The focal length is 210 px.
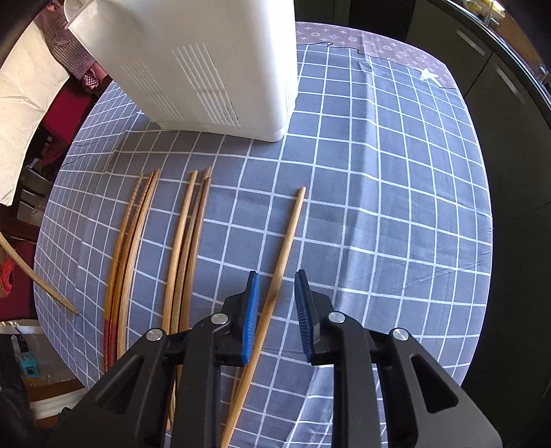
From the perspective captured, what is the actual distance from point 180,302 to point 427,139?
0.245 m

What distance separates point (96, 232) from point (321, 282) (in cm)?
21.9

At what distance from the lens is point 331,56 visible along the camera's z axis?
0.177 metres

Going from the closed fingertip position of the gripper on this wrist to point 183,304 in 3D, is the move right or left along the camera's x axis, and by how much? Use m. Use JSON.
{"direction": "left", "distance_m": 0.064}

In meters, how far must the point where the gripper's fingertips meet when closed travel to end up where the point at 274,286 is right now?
0.002

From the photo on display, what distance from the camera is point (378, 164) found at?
0.143 metres

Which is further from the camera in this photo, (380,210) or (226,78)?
(380,210)

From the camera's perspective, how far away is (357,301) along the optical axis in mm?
124

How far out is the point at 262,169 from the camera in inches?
5.98

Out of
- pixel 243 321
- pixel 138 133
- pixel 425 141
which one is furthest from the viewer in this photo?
pixel 138 133

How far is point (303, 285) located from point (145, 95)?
0.576 ft

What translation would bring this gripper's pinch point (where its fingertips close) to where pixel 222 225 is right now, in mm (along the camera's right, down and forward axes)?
(-37, -38, 17)

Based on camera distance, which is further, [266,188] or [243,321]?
[266,188]

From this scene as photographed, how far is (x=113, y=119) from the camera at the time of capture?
0.667ft

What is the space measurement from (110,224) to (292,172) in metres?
0.177

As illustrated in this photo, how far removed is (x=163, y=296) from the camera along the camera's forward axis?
14.0 cm

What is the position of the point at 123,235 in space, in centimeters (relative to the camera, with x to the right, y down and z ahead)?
(-13.3, 0.7, 15.3)

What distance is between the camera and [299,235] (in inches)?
5.45

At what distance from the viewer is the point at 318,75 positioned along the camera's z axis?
17.0 cm

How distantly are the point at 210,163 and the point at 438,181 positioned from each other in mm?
188

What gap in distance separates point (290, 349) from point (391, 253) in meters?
0.093

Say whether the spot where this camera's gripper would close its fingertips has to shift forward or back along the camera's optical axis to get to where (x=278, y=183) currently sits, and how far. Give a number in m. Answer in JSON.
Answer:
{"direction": "forward", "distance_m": 0.019}

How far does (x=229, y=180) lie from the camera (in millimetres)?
153

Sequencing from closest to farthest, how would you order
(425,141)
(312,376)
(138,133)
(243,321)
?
1. (243,321)
2. (312,376)
3. (425,141)
4. (138,133)

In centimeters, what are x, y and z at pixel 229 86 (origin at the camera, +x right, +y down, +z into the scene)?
(-2.5, -8.1, 10.1)

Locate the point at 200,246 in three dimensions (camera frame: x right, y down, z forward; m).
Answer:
(-0.052, 0.013, 0.145)
